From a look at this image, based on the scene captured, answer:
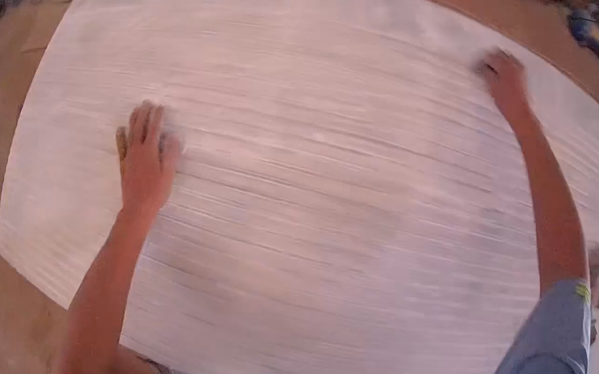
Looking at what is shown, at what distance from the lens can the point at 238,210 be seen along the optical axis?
1.246ft

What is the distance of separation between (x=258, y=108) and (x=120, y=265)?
0.935 ft

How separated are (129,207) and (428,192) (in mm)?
424

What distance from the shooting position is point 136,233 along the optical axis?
1.105ft

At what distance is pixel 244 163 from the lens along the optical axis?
38.7 cm

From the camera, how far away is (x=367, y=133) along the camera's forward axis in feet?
1.281

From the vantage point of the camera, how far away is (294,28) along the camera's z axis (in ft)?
1.306

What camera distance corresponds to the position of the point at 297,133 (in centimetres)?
39.2

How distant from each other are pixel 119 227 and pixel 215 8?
0.383 m

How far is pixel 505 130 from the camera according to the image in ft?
1.310

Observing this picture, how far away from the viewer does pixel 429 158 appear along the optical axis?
1.268 feet

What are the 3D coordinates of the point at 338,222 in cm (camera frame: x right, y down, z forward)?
(5.2, 4.7, 37.9)

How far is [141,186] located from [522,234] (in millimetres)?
619

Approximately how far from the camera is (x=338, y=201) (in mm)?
381

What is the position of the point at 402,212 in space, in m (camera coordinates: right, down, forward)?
(0.143, 0.035, 0.376)

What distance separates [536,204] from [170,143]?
1.751ft

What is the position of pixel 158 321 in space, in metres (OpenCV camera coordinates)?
(-0.213, 0.212, 0.368)

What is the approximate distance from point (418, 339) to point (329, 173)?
0.962 feet
